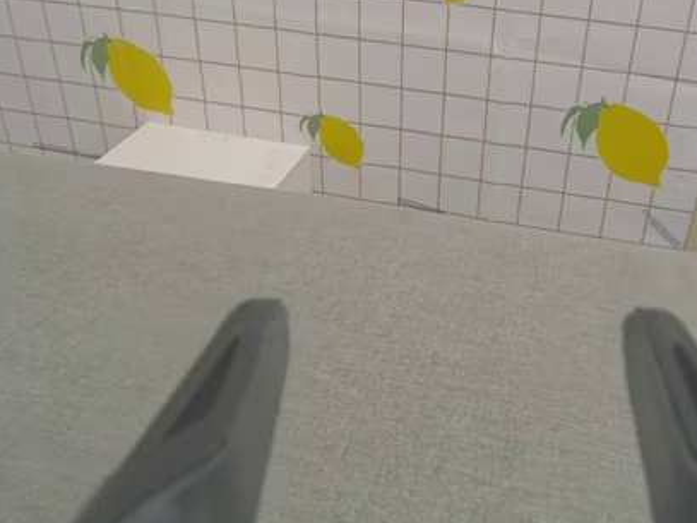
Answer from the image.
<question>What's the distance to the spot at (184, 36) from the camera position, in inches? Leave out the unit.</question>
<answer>40.4</answer>
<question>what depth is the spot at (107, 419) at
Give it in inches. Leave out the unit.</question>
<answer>12.7</answer>
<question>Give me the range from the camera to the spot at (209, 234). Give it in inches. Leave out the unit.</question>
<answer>17.5</answer>
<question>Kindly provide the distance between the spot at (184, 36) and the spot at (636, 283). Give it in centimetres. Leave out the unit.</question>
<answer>75.6</answer>
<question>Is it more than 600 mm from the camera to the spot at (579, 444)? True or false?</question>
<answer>false</answer>
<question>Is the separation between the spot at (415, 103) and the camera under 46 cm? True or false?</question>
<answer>false</answer>
